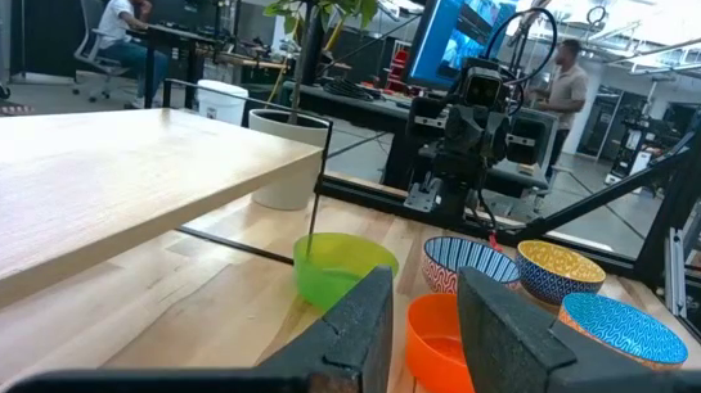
[request] How far is the patterned bowl @ (606,320) beyond where the jaws currently end, along the gripper axis?
[reply] 0.291m
[request] How far is the orange bowl @ (434,352) beyond where the jaws currently end, along the gripper axis?
[reply] 0.176m
[request] To aim straight at the patterned bowl @ (606,320), how far up or down in the gripper frame should the gripper travel?
[reply] 0.213m down
[request] How do I reposition the tool tip sideways and up or down so it's aimed at the orange bowl @ (434,352)?
[reply] 0.026m right, then 0.163m down
[request] how much left or right till im lined up with the patterned bowl @ (606,320)
[reply] 0.228m right
